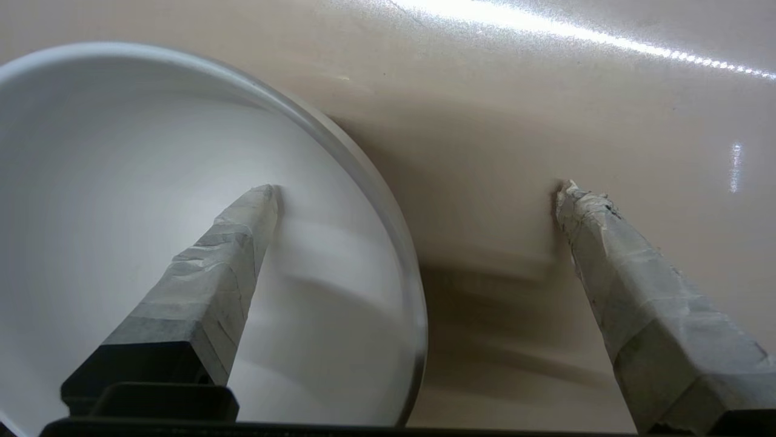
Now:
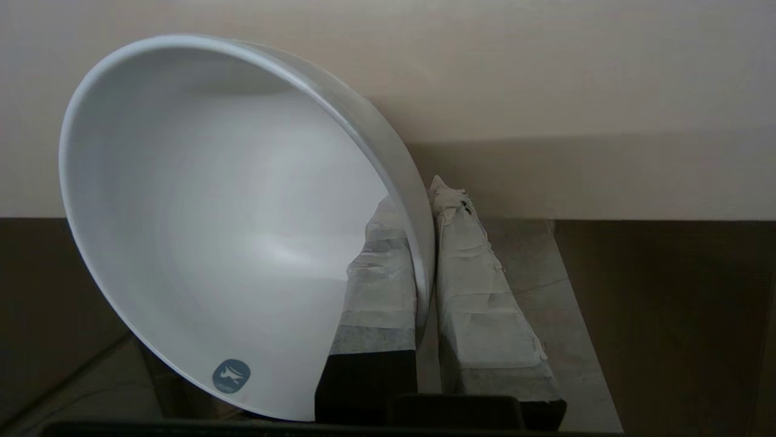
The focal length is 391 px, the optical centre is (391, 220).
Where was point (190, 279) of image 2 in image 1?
out of view
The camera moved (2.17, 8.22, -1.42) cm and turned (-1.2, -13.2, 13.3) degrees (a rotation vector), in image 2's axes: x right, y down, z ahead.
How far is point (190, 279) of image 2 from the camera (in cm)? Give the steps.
In image 1: out of view, so can't triangulate
Depth ≈ 13.5 cm
